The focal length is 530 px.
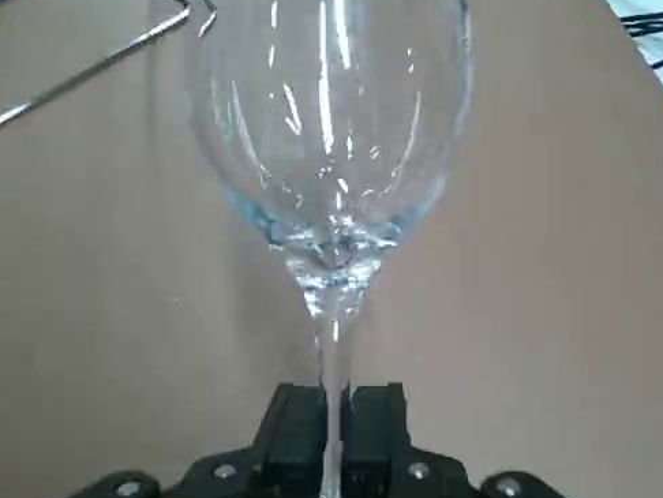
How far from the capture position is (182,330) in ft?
1.02

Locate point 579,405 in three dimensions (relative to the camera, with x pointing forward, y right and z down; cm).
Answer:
(29.1, 14.2, 9.0)

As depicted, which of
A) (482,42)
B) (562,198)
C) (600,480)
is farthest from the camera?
(482,42)

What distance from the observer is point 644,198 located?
1.189ft

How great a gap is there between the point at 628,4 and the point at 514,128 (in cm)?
21.9

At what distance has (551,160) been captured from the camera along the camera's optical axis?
1.241ft

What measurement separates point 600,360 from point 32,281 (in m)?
0.34

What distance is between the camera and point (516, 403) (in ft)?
0.96

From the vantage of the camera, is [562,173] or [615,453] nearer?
[615,453]

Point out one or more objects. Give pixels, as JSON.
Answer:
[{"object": "goblet", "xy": [329, 122]}]

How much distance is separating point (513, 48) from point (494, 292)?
23.2cm

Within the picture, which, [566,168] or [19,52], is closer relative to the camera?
[566,168]

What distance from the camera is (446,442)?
11.12 inches

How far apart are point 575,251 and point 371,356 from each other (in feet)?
0.51

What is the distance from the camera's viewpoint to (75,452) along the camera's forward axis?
0.28 m

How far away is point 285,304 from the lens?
321 mm

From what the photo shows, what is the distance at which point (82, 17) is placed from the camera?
43.7 centimetres

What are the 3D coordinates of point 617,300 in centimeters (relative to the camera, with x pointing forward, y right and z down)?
(32.3, 18.3, 3.3)
